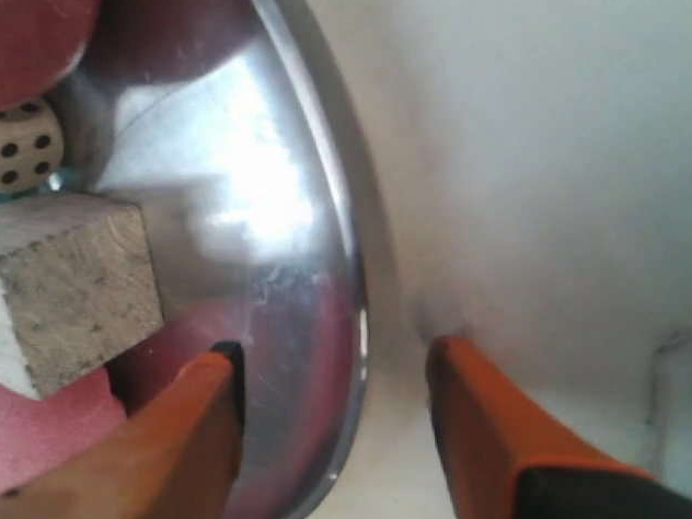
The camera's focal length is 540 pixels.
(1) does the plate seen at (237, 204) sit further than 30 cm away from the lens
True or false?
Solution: False.
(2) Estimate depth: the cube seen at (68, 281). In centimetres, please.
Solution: 15.9 cm.
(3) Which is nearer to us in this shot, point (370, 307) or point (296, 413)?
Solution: Point (370, 307).
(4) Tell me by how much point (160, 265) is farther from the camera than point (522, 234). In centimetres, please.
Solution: 6.9 cm.
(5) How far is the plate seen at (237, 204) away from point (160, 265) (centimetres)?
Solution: 4.7 cm.
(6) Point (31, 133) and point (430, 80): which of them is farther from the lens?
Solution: Point (31, 133).
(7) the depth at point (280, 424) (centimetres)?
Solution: 17.5 cm.
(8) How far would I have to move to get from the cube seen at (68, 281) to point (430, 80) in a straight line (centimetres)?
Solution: 11.8 cm.
